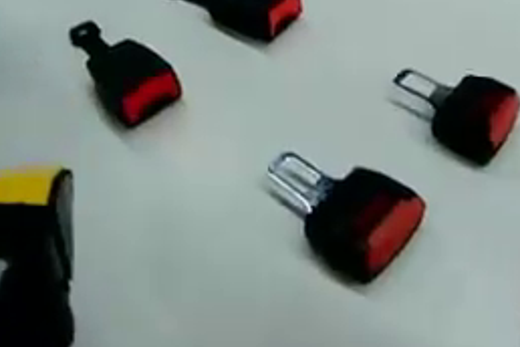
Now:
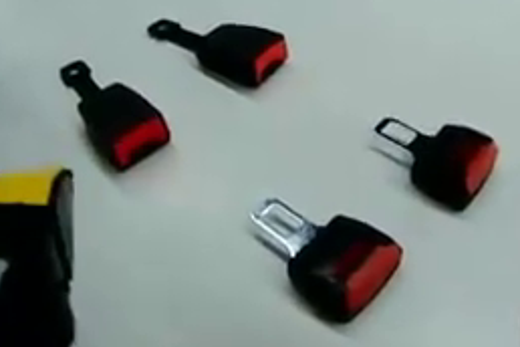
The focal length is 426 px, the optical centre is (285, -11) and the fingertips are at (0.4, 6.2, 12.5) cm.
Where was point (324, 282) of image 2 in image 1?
[343, 239]
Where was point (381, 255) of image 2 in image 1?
[403, 210]
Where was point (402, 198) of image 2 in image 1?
[423, 151]
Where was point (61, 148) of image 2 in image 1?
[70, 109]
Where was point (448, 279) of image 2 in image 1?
[472, 236]
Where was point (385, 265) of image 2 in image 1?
[408, 220]
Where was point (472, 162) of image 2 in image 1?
[495, 114]
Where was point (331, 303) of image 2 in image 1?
[351, 262]
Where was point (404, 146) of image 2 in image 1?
[424, 98]
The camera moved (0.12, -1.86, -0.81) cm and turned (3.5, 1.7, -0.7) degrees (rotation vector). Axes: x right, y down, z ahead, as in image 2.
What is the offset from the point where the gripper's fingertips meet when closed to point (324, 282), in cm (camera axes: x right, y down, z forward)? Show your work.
In image 1: (343, 239)
Lens distortion: too large to triangulate
Depth ≈ 17.3 cm
Right of the camera ≈ 1.9 cm
Down from the camera ≈ 14.4 cm
Offset = (right, down, depth) − fingertips = (1.9, 14.4, 17.3) − (0.4, 6.2, 12.5) = (1.5, 8.2, 4.8) cm
Between the fingers? no
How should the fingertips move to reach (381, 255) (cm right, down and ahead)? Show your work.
In image 1: (403, 210)
Lens distortion: too large to triangulate
Depth ≈ 18.4 cm
Right of the camera ≈ 5.0 cm
Down from the camera ≈ 13.6 cm
Offset = (right, down, depth) − fingertips = (5.0, 13.6, 18.4) − (0.4, 6.2, 12.5) = (4.6, 7.4, 5.9) cm
Between the fingers? no
